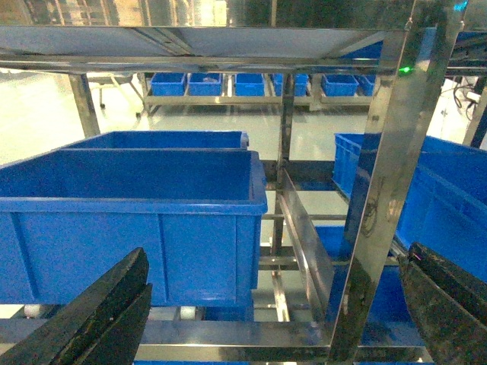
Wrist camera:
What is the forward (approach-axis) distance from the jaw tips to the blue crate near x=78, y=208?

~244 millimeters

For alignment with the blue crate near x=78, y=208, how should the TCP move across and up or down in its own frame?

left by 221 millimeters, down by 146 millimeters

